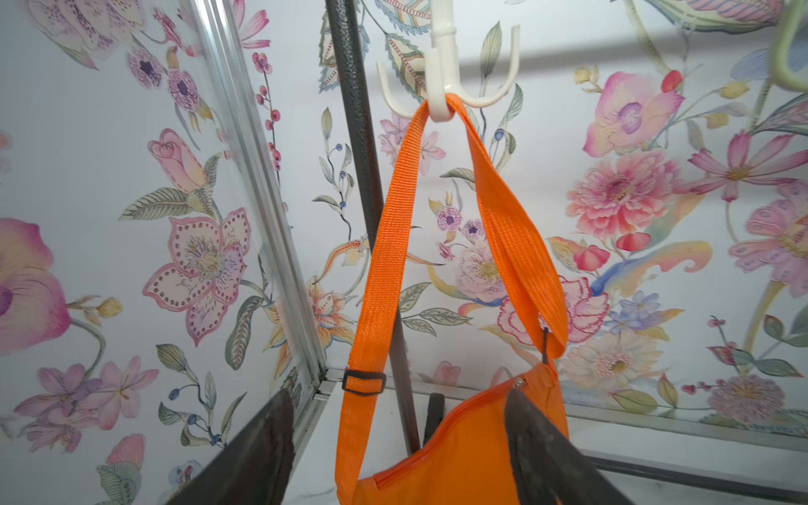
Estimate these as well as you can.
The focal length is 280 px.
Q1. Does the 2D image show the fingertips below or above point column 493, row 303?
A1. In the 2D image, the fingertips are below point column 493, row 303.

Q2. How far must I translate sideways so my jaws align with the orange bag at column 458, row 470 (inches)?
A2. Approximately 2.6 inches right.

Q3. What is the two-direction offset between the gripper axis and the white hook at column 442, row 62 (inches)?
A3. It's 0.8 inches right and 4.0 inches up.

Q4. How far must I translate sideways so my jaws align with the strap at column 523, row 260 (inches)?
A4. Approximately 3.4 inches right.

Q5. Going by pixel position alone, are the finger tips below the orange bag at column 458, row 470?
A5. No.

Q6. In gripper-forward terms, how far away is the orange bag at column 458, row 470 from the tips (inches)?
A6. About 4.6 inches along the axis.

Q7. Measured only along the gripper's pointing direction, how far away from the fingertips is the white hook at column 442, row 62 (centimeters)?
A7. It's 10.7 centimeters.

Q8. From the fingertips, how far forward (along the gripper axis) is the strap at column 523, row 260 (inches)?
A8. Approx. 4.3 inches.

